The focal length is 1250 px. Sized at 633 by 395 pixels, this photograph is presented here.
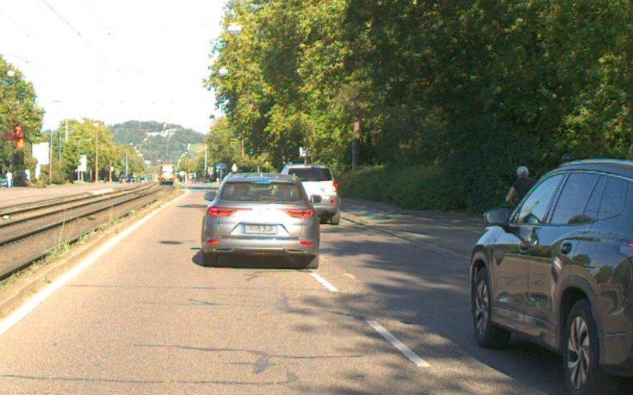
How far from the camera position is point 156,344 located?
36.2 feet

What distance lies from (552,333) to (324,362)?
190 cm

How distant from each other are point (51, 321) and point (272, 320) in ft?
7.46

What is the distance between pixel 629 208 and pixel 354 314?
18.8ft

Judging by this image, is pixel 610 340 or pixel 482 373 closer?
pixel 610 340

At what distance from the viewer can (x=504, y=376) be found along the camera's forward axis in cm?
986

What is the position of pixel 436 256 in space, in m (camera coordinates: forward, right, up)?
(23.95, 2.25, -1.07)

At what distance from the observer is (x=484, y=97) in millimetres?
36432

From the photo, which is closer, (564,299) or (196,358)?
(564,299)

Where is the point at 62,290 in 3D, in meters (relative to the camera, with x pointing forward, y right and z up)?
(15.60, -3.21, -1.12)

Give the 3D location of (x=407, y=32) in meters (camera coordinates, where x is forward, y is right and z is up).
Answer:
(41.67, 3.01, 5.25)

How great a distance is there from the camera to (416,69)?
41.0 metres

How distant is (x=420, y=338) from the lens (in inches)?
467

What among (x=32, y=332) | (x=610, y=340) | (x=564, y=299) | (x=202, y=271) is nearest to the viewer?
(x=610, y=340)

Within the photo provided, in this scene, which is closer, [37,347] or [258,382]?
[258,382]

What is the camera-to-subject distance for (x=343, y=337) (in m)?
11.8

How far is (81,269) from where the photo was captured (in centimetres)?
1913

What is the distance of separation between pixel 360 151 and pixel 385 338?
65.7 metres

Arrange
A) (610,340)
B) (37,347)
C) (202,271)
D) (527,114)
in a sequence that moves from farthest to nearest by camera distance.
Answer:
(527,114) > (202,271) > (37,347) > (610,340)

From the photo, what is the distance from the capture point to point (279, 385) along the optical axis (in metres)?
9.06

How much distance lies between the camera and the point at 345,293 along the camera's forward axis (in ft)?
52.9

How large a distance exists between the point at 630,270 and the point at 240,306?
7150 millimetres

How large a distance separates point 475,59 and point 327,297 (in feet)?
84.0
